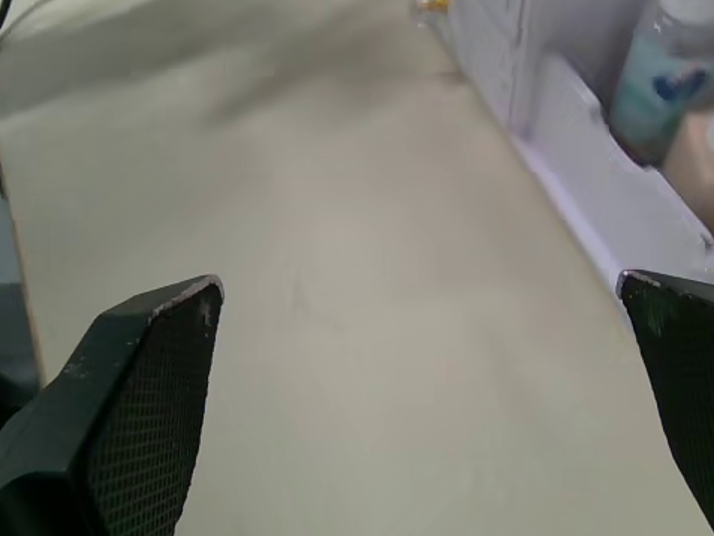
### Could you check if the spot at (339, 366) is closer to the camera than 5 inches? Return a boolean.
False

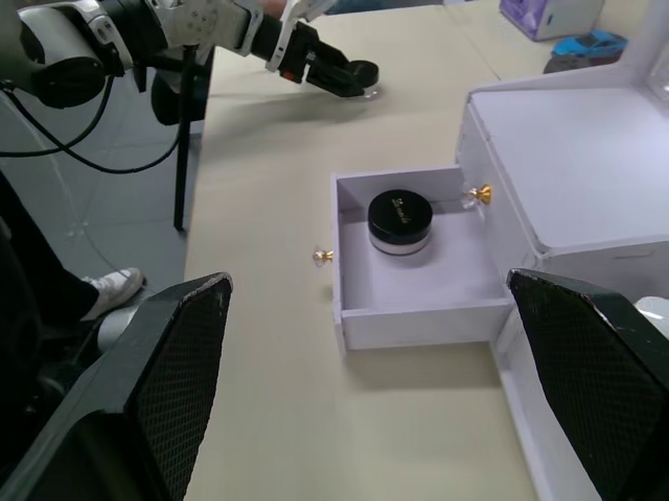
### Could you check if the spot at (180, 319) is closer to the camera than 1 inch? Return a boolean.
False

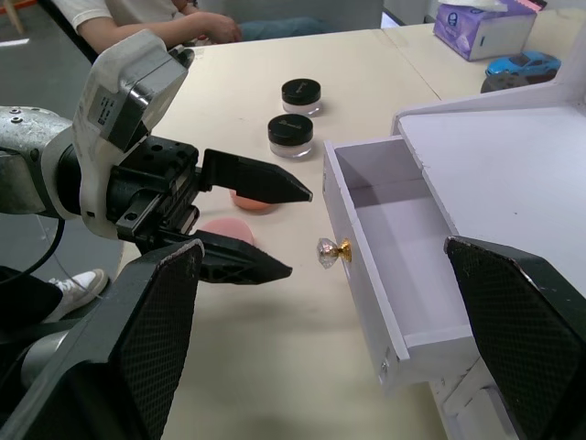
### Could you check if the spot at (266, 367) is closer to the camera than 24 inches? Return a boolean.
True

